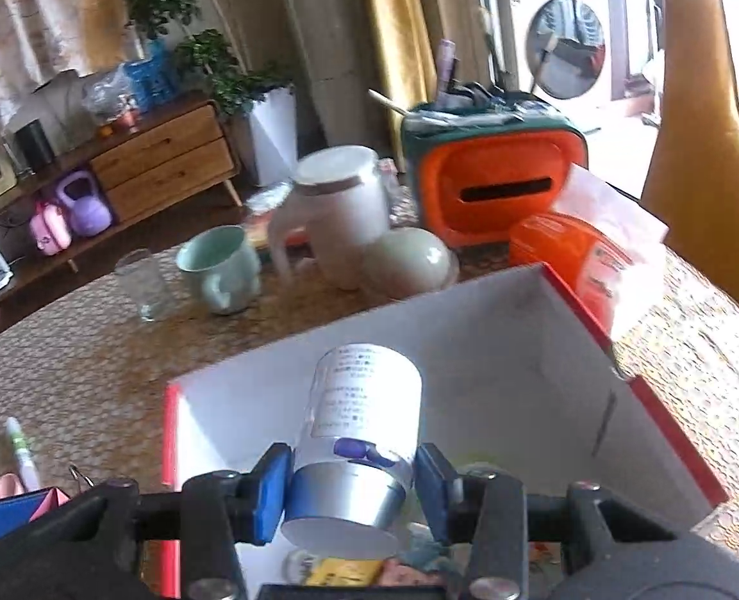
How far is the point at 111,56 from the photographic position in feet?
4.893

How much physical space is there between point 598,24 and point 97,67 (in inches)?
82.03

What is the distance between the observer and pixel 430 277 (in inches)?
15.97

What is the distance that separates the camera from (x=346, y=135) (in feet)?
6.104

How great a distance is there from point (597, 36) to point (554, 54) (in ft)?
1.036

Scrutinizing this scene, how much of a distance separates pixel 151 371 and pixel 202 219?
147.6 cm

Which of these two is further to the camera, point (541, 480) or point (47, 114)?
point (47, 114)

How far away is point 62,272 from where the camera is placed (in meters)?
1.797

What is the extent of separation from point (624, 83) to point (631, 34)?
0.269 metres

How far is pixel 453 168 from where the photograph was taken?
1.457 feet

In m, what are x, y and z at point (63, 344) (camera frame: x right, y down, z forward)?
(-0.423, 0.054, 0.561)

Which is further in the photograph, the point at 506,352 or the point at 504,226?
the point at 504,226

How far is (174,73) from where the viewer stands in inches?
67.08

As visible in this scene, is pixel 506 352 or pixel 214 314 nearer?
pixel 506 352

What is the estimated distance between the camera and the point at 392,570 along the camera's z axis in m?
0.245

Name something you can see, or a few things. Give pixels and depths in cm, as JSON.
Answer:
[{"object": "white bottle", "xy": [359, 418], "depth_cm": 12.7}]

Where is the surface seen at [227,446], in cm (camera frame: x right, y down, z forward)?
(-11.0, 11.2, 34.5)

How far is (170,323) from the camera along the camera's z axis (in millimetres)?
538
